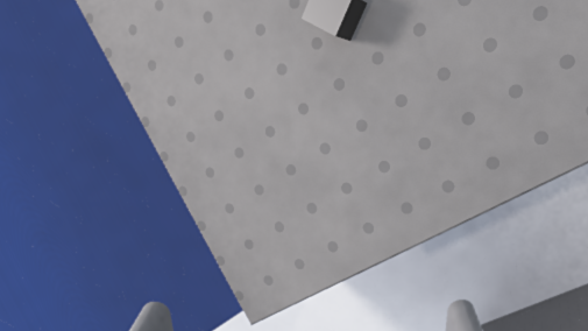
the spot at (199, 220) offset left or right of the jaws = 138 mm to the left
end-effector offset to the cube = 2 mm to the right; 54 mm up; 312 mm forward
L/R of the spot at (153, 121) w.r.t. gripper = Left
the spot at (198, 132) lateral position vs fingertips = 133 mm to the left
